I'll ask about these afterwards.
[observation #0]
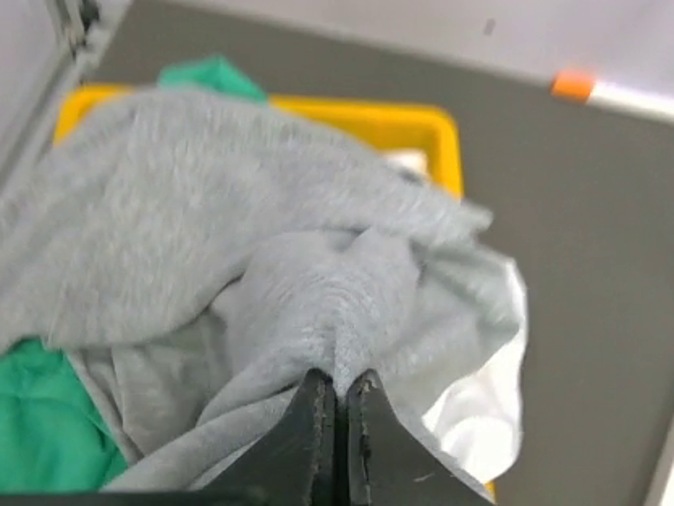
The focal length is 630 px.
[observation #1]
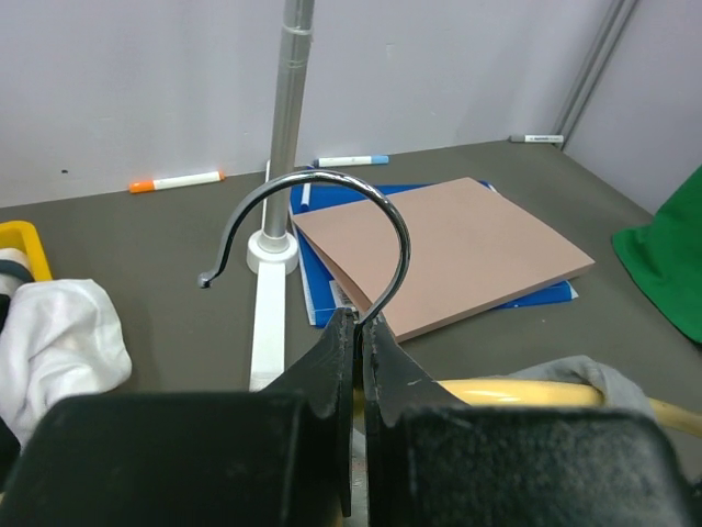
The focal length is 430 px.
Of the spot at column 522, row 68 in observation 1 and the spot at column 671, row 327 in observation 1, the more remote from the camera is the spot at column 522, row 68 in observation 1.
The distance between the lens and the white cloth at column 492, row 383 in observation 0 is 332 millimeters.
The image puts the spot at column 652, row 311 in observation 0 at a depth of 435 millimeters.
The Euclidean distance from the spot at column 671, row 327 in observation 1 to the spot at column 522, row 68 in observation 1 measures 473 millimeters.
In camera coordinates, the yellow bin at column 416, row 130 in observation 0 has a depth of 420 millimeters.
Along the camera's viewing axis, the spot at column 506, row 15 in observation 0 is 498 millimeters out.
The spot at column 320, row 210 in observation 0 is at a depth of 295 millimeters.
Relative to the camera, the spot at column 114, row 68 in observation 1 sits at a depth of 471 millimeters.
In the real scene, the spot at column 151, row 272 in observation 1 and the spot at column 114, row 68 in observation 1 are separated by 231 millimeters, point to point.
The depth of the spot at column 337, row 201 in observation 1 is 597 millimeters.
